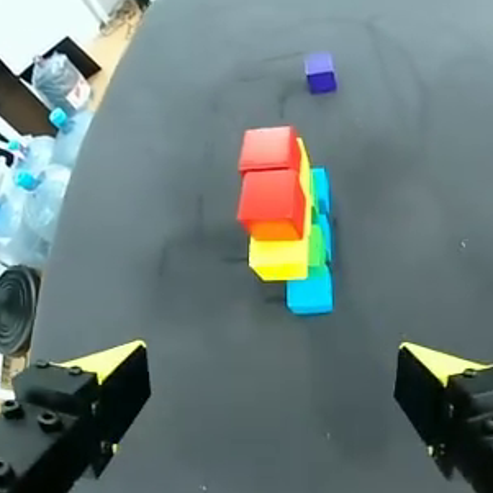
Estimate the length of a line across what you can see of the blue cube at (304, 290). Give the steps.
Real size ~ 3.2 cm
Opposite edges: (288, 292), (332, 289)
Apparent size = sqrt((332 - 288)**2 + (292 - 289)**2) = 44 px
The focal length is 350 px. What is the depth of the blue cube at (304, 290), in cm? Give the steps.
Distance = focal length * real size / apparent size = 350 * 3.2 / 44 = 25.5 cm
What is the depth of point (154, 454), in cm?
24.0
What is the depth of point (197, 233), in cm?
32.8
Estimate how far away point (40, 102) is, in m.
1.522
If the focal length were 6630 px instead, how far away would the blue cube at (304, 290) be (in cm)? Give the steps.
Distance = focal length * real size / apparent size = 6630 * 3.2 / 44 = 482.2 cm
